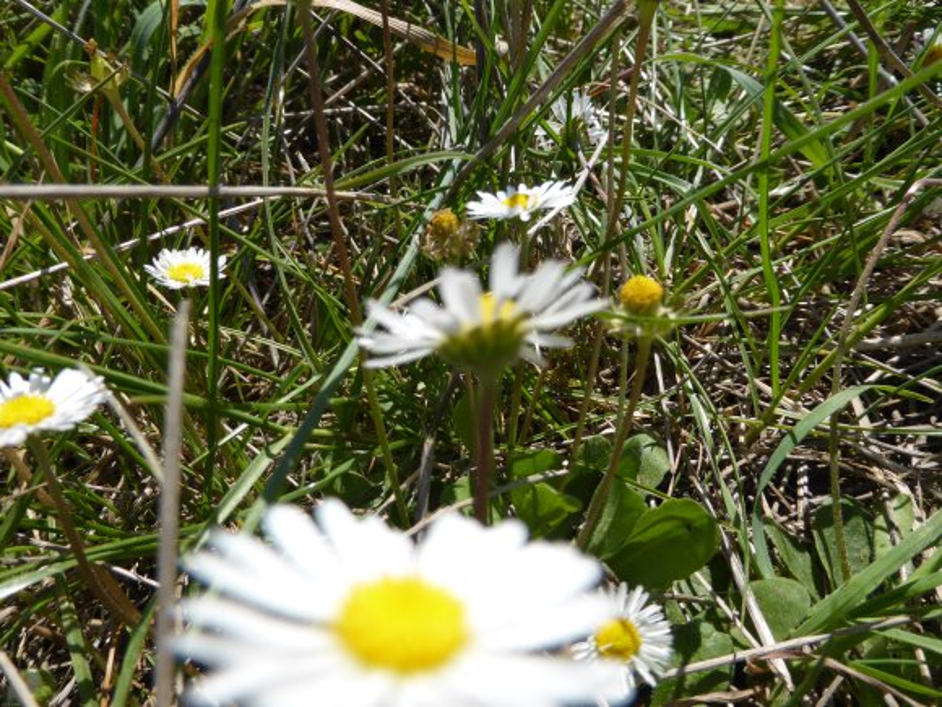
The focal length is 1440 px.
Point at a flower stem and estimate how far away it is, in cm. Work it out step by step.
Pixel: (617, 446)
Edges: (583, 548), (650, 338)
Apparent span = √((650 - 583)² + (548 - 338)²) = 220 px
Real span ≈ 3.4 cm
Distance = focal length × real span / apparent span = 1440 × 3.4 / 220 = 22.3 cm
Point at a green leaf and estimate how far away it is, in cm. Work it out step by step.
Pixel: (782, 457)
Edges: (756, 563), (842, 390)
Apparent span = √((842 - 756)² + (563 - 390)²) = 193 px
Real span ≈ 3.1 cm
Distance = focal length × real span / apparent span = 1440 × 3.1 / 193 = 23.1 cm
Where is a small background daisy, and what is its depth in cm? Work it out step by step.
Pixel: (184, 268)
Edges: (145, 268), (224, 267)
Apparent span = √((224 - 145)² + (268 - 267)²) = 79 px
Real span ≈ 1.6 cm
Distance = focal length × real span / apparent span = 1440 × 1.6 / 79 = 29.2 cm
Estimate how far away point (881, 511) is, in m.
0.25
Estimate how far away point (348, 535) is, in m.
0.16
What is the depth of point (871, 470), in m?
0.26
